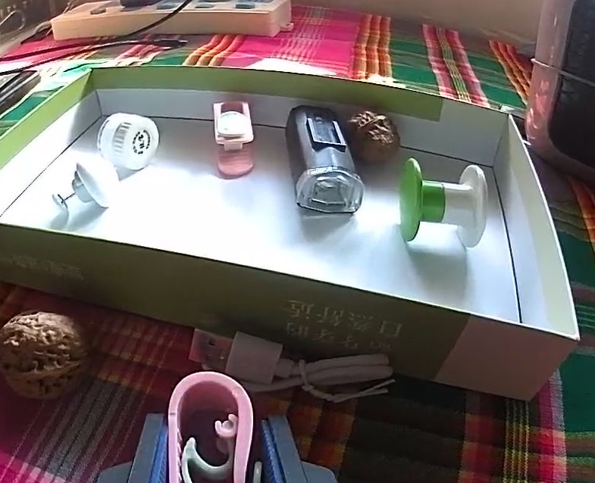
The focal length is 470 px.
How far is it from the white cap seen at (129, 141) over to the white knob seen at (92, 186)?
1.4 inches

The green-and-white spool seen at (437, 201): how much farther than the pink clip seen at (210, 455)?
2.8 inches

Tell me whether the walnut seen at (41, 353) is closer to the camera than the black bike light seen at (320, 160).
yes

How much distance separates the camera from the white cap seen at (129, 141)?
8.3 inches

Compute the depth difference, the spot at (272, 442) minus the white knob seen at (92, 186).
-3.3 inches

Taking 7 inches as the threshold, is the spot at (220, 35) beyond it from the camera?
yes

